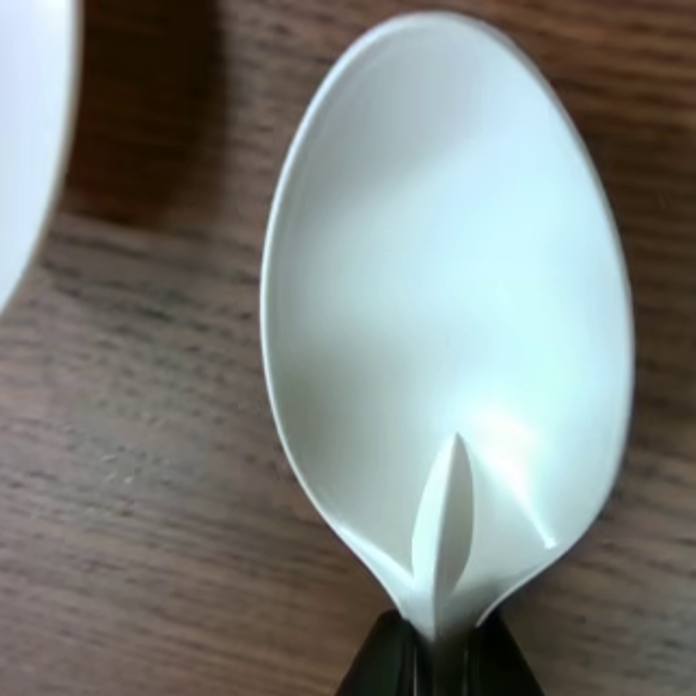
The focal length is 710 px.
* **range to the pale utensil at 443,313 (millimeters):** 73
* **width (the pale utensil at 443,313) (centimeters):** 4.0
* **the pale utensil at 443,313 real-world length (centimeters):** 5.9
